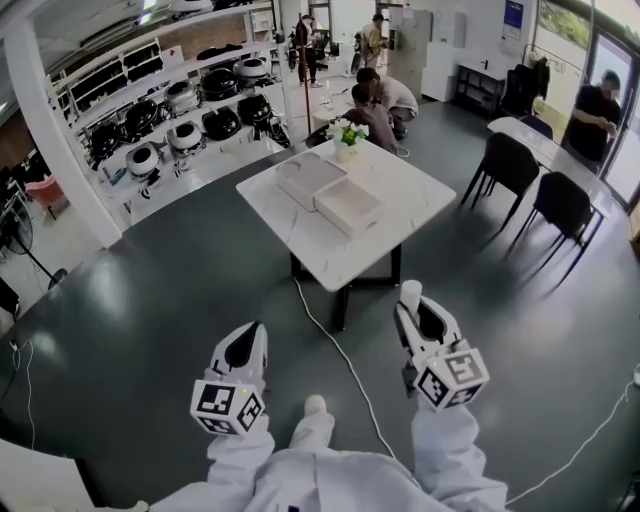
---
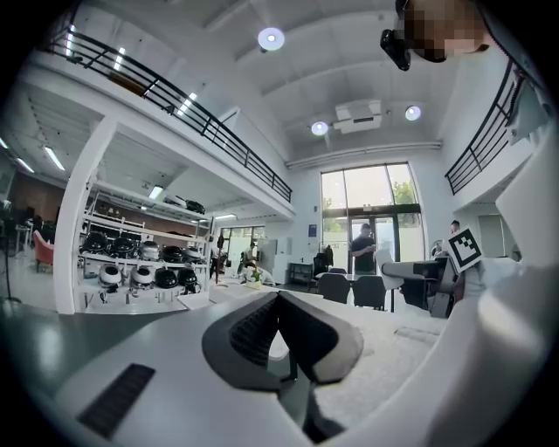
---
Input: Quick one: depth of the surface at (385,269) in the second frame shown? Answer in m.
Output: 0.21
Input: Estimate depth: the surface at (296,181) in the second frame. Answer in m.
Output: 5.43
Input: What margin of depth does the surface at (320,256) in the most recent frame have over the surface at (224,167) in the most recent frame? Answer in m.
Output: 1.65
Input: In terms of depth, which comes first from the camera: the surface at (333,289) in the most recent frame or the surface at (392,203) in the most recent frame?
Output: surface at (333,289) in the most recent frame
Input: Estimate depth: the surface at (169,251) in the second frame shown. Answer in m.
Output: 1.70
